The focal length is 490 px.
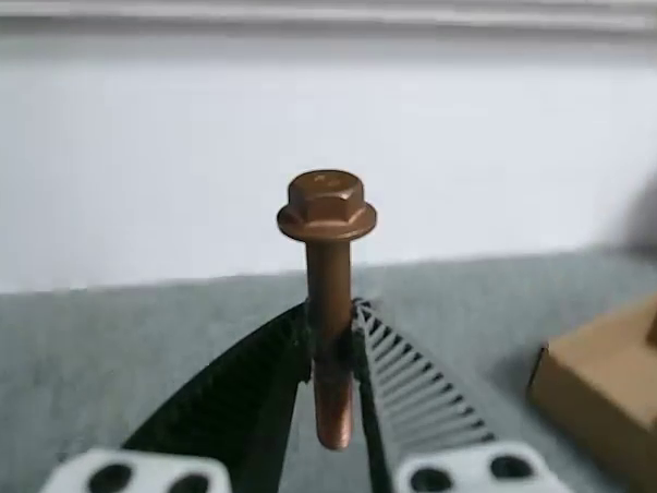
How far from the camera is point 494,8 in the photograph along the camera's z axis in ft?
1.346

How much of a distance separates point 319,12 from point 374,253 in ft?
0.789

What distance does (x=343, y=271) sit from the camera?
11.9cm

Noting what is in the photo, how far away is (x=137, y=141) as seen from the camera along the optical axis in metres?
0.414

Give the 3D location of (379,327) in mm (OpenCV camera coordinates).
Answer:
(12, 20, 118)

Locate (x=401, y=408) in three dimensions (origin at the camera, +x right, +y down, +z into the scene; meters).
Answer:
(0.014, 0.031, 0.093)

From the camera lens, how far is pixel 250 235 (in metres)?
0.477

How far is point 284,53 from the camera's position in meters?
0.406

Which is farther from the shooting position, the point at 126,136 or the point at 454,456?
the point at 126,136

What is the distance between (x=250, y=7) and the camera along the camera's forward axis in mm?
374

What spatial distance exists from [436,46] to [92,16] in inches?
10.83

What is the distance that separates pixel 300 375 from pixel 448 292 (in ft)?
1.386

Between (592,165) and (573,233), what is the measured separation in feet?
0.276

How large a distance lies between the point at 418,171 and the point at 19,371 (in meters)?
0.384

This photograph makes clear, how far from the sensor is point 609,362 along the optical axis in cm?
42.3

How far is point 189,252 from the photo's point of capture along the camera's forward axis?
1.547 ft

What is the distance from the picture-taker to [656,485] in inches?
12.36

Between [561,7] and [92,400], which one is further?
[561,7]

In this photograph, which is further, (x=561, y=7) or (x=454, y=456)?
(x=561, y=7)

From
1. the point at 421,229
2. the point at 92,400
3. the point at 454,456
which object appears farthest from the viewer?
the point at 421,229

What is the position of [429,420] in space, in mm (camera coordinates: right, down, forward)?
(18, 31, 89)

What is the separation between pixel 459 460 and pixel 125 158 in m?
0.406

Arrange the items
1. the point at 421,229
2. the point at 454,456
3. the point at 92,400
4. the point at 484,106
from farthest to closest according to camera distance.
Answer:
the point at 421,229 → the point at 484,106 → the point at 92,400 → the point at 454,456
